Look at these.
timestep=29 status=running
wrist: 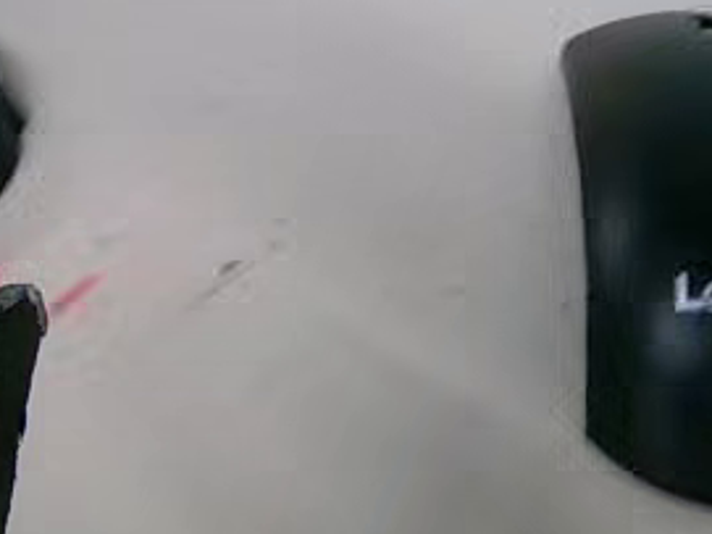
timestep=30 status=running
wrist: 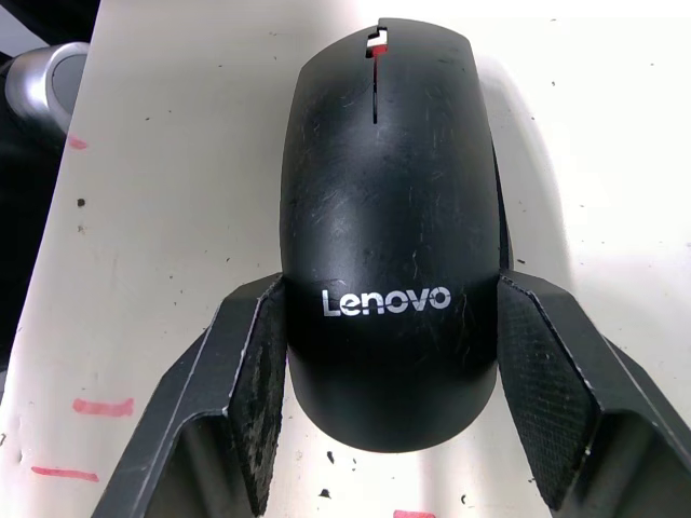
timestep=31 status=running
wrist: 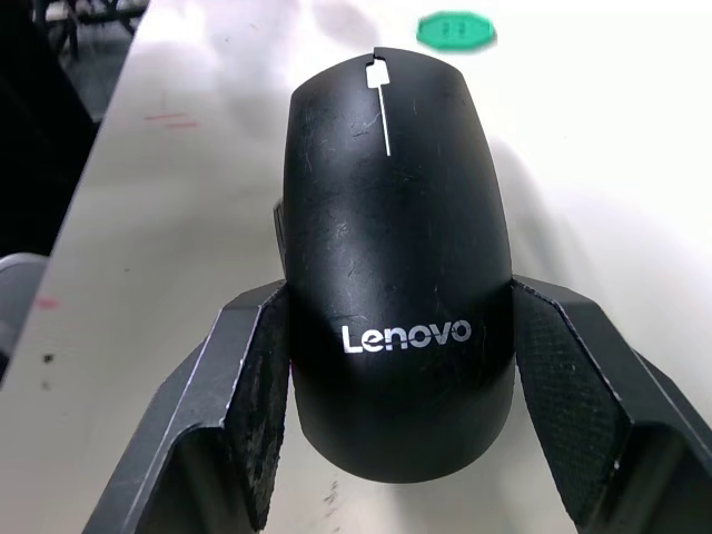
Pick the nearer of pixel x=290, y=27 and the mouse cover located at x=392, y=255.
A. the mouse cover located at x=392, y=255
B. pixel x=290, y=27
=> A.
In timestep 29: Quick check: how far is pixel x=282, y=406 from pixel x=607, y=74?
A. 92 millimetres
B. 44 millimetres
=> A.
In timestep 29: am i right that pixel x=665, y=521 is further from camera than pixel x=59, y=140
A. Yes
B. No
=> B.
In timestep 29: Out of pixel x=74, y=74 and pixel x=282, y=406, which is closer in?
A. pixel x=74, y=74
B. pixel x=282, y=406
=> B.
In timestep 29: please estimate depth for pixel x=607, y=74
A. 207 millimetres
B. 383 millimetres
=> A.
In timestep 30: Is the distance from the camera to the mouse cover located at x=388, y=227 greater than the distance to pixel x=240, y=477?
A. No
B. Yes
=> B.
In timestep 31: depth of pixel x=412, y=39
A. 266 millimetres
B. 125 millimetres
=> A.
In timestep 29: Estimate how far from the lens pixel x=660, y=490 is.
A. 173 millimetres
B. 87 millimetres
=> A.
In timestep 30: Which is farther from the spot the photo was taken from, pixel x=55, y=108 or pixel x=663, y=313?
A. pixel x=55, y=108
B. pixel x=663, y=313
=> A.
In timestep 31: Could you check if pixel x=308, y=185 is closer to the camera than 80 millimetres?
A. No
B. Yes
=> A.
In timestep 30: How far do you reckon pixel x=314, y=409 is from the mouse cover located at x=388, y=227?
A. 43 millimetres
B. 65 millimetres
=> A.
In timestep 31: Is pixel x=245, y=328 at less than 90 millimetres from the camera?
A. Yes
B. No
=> A.
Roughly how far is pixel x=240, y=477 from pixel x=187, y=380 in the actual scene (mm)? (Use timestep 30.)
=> 17 millimetres.
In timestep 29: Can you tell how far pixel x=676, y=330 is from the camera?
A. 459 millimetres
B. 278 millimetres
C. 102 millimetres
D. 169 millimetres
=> D.
